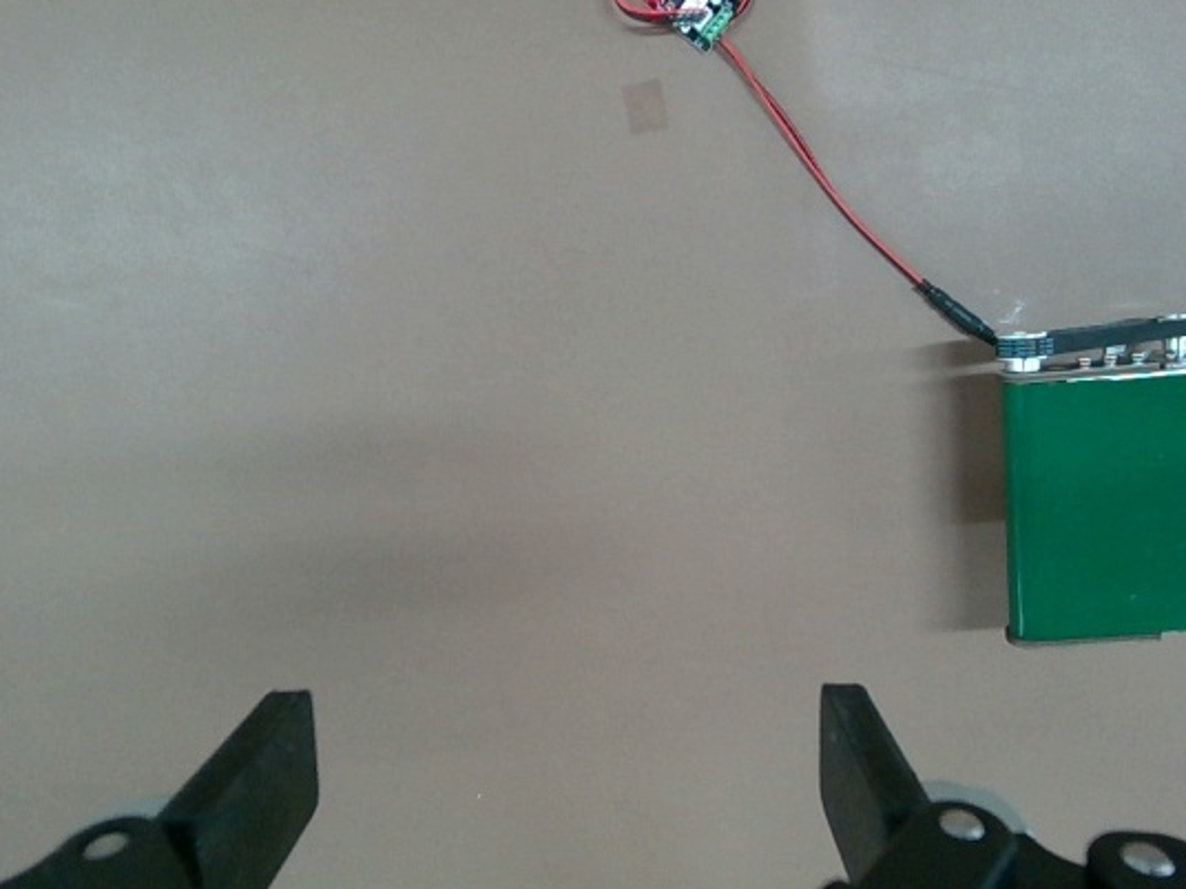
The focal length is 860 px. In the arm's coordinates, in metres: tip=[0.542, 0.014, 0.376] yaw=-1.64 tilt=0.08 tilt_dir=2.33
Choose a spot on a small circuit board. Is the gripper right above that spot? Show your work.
Small circuit board: pixel (689, 1)
Spot straight below the gripper: (643, 392)
Gap right in the image: about 0.031 m
Gap up in the image: about 0.234 m
Image right, in the arm's axes = (cos(yaw), sin(yaw)) = (cos(-1.64), sin(-1.64)) = (-0.069, -0.998)
Image up, in the arm's axes = (-sin(yaw), cos(yaw)) = (0.998, -0.069)
Move = gap right * image right + gap up * image up = 0.031 * (-0.069, -0.998) + 0.234 * (0.998, -0.069) = (0.231, -0.047) m
Target = tip + move = (0.542, 0.014) + (0.231, -0.047) = (0.773, -0.033) m
Distance to move = sqrt(0.231^2 + (-0.047)^2) = 0.236 m
Lined up (within 0.02 m)? 0.236 >= 0.02, so no
